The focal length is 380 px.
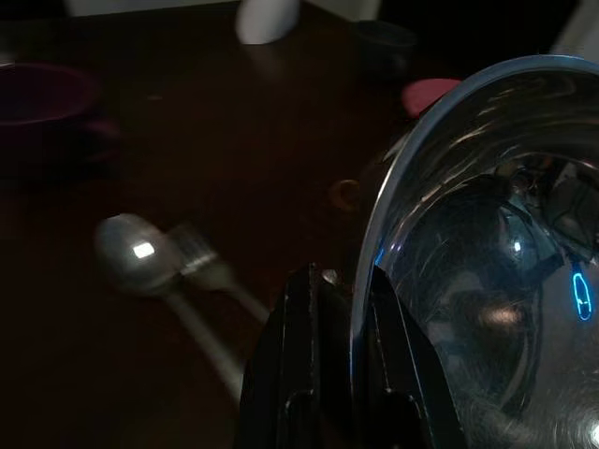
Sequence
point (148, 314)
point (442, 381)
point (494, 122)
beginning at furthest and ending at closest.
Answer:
point (148, 314) → point (494, 122) → point (442, 381)

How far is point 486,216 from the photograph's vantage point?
5.57 inches

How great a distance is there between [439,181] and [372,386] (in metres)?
0.085

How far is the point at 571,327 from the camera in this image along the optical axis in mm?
147

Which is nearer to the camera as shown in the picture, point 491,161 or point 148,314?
point 491,161

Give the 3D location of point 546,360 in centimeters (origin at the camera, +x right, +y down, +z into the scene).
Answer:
(9.1, 5.1, 14.1)

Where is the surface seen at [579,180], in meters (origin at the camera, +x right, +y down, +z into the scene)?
(0.106, -0.017, 0.145)

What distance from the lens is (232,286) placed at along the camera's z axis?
0.254 metres

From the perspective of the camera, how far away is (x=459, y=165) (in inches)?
5.17

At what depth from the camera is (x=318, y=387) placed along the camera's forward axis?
64 mm

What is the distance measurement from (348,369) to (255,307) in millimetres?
177

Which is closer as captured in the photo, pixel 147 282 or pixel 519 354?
pixel 519 354

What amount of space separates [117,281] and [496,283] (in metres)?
0.216

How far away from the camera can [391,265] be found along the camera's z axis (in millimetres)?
125

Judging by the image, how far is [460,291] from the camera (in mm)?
136

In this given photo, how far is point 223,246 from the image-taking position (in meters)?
0.278

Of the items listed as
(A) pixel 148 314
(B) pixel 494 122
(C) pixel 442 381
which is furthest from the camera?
(A) pixel 148 314

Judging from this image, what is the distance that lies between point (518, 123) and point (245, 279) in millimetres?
187

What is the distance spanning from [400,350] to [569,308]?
11.8cm

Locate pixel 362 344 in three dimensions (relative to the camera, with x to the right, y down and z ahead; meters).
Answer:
(0.012, 0.024, 0.075)

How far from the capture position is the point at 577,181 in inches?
5.71
